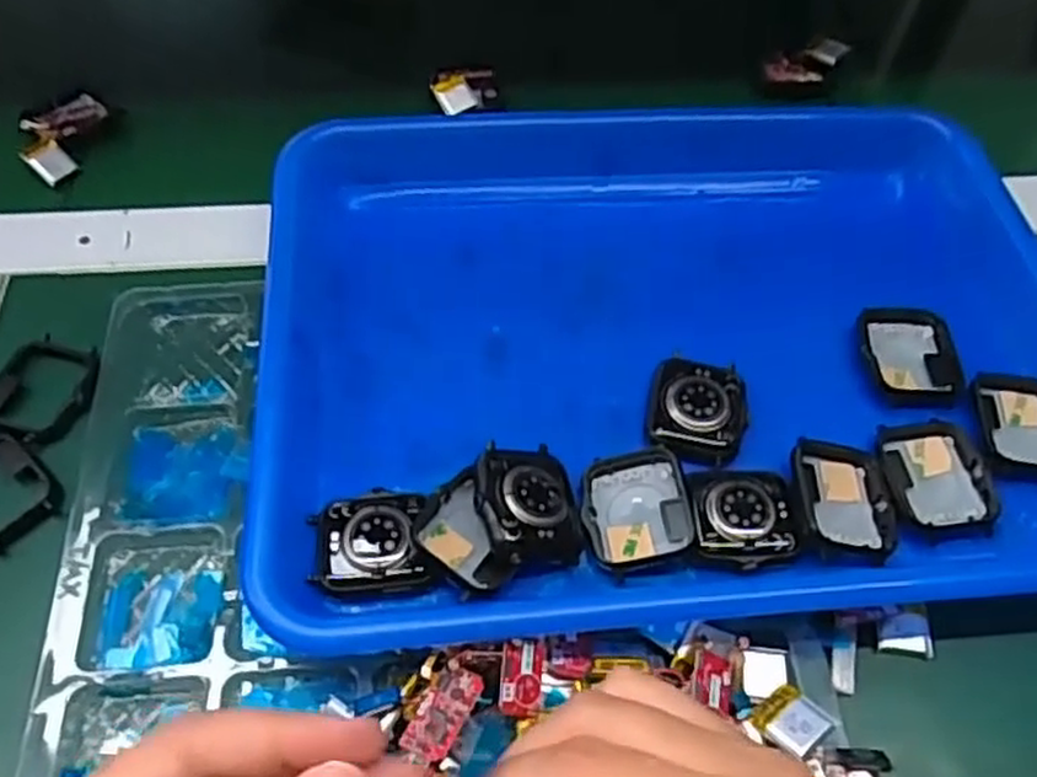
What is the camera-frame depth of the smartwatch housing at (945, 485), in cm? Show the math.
Edges: (885, 478), (991, 478)
Actual size across the line of sight ≈ 4.0 cm
Size in pixels = 991 - 885 = 106 px
Focal length ≈ 860 px
Depth = focal length * actual size / size in pixels = 860 * 4.0 / 106 = 32.5 cm
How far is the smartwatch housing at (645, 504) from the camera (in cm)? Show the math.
Edges: (621, 455), (650, 567)
Actual size across the line of sight ≈ 4.1 cm
Size in pixels = sqrt((650 - 621)^2 + (567 - 455)^2) = 116 px
Depth = focal length * actual size / size in pixels = 860 * 4.1 / 116 = 30.4 cm
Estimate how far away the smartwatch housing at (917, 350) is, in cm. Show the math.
Edges: (863, 356), (958, 356)
Actual size across the line of sight ≈ 3.9 cm
Size in pixels = 958 - 863 = 95 px
Depth = focal length * actual size / size in pixels = 860 * 3.9 / 95 = 35.3 cm
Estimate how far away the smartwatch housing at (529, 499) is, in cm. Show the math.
Edges: (526, 451), (526, 569)
Actual size across the line of sight ≈ 4.1 cm
Size in pixels = 569 - 451 = 118 px
Depth = focal length * actual size / size in pixels = 860 * 4.1 / 118 = 29.9 cm
